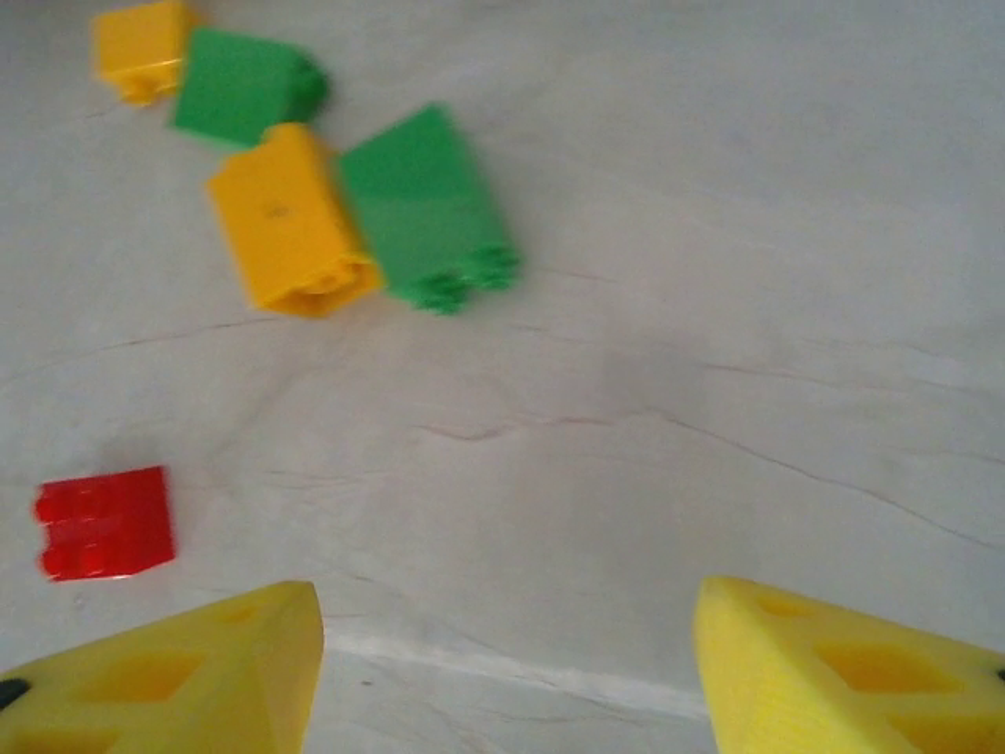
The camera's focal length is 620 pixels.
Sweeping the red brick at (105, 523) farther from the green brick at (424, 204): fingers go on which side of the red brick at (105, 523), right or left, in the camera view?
right
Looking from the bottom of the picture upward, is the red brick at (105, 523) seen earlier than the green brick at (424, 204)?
yes
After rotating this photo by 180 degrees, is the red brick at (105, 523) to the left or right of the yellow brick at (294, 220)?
right
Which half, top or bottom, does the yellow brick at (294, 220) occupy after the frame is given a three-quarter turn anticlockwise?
top
